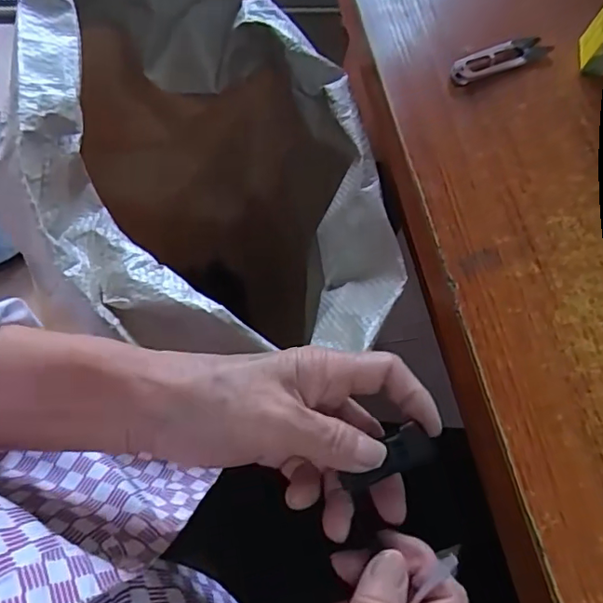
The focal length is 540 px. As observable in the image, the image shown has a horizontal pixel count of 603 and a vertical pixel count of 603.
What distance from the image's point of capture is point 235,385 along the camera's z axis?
0.797ft

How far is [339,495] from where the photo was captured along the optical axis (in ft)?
0.89

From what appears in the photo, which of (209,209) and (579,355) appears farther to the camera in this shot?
(209,209)

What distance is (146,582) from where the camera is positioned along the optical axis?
257 mm

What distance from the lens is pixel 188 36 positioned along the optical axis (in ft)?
1.64

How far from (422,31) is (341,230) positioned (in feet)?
0.59

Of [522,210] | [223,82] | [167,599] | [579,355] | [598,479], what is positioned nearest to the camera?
[167,599]

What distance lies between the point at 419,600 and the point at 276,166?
564 mm

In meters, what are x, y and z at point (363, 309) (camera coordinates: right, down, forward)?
(0.047, 0.006, 0.409)

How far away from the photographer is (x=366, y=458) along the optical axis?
0.860 ft

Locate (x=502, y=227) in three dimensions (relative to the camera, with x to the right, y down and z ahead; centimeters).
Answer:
(13.8, -5.1, 37.3)

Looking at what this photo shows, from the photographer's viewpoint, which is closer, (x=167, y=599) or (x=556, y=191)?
(x=167, y=599)

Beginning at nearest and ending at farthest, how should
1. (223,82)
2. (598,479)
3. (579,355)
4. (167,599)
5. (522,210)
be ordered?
(167,599)
(598,479)
(579,355)
(522,210)
(223,82)

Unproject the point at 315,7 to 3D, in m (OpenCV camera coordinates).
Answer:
(0.033, -0.665, 1.224)

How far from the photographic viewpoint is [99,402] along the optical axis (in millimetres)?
250

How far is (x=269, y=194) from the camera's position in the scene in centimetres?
75.4

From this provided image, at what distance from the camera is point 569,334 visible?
350mm

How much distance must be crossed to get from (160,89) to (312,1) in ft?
2.79

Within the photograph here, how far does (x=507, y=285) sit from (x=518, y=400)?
0.08 metres

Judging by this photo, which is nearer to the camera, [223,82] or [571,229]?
[571,229]

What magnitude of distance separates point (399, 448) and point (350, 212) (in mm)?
223

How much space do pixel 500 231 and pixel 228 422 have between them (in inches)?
9.32

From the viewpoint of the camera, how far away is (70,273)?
339 mm
